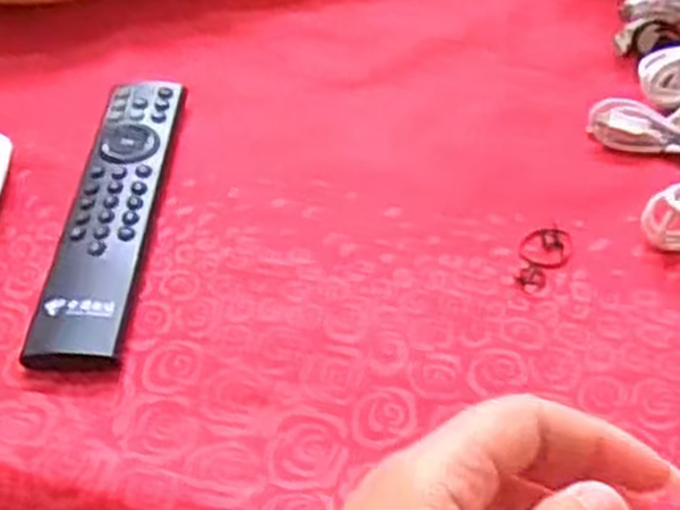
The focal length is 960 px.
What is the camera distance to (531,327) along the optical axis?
40.1 centimetres

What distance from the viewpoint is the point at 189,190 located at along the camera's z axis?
18.57 inches

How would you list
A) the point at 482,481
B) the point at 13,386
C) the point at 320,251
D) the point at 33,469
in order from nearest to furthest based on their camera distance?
the point at 482,481, the point at 33,469, the point at 13,386, the point at 320,251

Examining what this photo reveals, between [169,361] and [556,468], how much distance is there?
186 mm

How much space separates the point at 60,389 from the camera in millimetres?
398

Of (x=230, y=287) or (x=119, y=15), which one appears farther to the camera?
(x=119, y=15)

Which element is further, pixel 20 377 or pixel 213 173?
pixel 213 173

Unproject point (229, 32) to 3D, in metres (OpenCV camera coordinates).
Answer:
(-0.069, -0.138, 0.592)

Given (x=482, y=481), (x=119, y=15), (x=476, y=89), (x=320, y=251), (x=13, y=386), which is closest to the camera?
(x=482, y=481)

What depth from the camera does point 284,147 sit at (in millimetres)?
492

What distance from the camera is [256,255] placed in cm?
44.0

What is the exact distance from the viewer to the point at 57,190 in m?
0.479

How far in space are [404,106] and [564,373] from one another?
18.9cm

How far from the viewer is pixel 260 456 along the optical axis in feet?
1.189

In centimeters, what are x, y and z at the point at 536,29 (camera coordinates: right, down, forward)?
(11.3, -12.9, 55.5)

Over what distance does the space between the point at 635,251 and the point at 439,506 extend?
216 mm

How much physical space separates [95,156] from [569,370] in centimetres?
25.7

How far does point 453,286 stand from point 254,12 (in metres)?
0.269

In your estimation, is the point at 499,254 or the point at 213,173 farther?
the point at 213,173

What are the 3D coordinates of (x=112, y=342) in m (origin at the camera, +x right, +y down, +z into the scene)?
(-0.096, 0.037, 0.404)

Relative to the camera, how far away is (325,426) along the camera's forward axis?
37.4 centimetres

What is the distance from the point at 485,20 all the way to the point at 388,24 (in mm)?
57

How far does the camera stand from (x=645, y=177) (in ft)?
1.517
